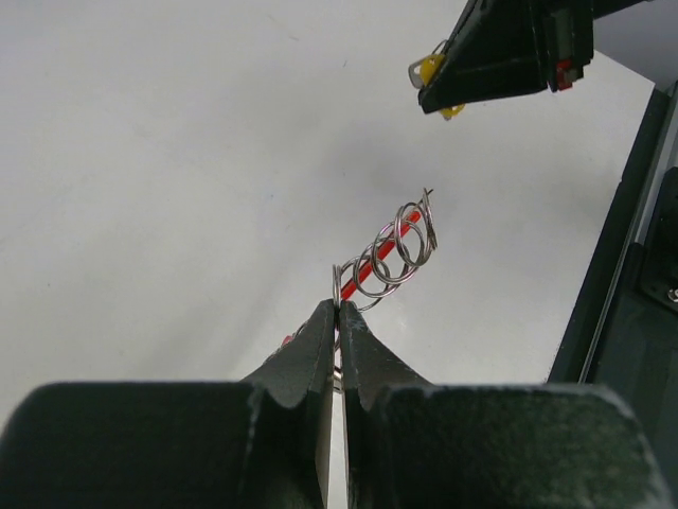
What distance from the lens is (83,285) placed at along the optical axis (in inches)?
12.96

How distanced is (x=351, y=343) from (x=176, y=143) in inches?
14.38

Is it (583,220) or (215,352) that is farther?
(583,220)

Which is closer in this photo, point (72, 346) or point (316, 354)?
point (316, 354)

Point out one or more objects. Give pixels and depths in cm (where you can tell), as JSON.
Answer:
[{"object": "keyring", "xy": [387, 255]}, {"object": "yellow key", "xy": [429, 72], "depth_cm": 27.8}]

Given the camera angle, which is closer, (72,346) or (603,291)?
(72,346)

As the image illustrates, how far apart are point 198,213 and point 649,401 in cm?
43.6

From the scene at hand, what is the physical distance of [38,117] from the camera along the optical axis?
0.387m

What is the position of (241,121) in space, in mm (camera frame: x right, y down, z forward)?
(-103, -143, 424)

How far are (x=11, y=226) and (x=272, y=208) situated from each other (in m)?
0.216

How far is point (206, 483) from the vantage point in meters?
0.029

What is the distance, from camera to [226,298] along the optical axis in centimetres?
34.4

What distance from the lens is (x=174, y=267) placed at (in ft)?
1.141

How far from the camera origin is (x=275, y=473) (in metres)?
0.041

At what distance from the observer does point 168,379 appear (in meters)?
0.311

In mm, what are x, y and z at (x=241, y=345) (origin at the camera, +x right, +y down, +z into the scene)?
(-80, 67, 330)

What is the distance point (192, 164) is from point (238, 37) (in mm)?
185

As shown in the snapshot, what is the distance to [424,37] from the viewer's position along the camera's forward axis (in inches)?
20.76
